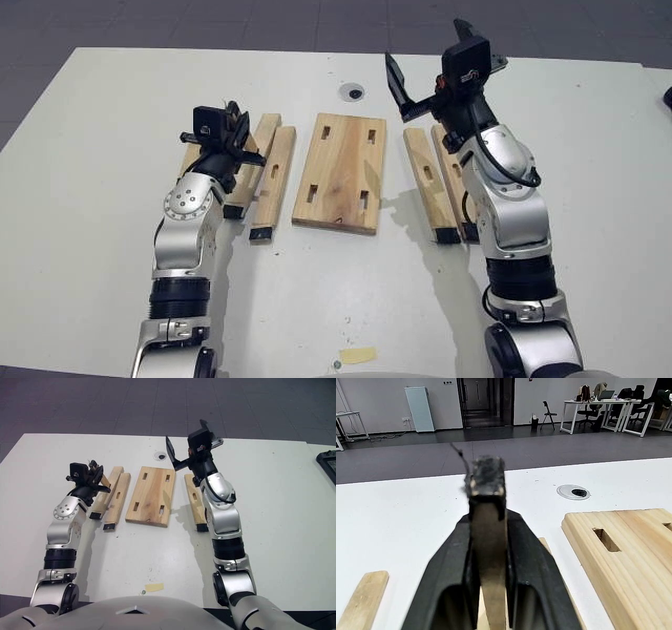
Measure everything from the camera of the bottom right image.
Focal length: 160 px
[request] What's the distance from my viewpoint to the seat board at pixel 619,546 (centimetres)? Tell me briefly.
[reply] Along the camera's viewing axis, the seat board at pixel 619,546 is 17 cm out.
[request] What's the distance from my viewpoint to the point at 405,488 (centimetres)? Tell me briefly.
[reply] Along the camera's viewing axis, the point at 405,488 is 34 cm out.
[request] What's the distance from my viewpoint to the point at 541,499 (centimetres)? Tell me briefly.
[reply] Along the camera's viewing axis, the point at 541,499 is 30 cm out.
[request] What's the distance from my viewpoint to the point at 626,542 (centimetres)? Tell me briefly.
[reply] Along the camera's viewing axis, the point at 626,542 is 17 cm out.
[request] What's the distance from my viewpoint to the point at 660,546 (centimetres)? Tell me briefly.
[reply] Along the camera's viewing axis, the point at 660,546 is 17 cm out.
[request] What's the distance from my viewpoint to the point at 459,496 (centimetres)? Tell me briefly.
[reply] Along the camera's viewing axis, the point at 459,496 is 31 cm out.
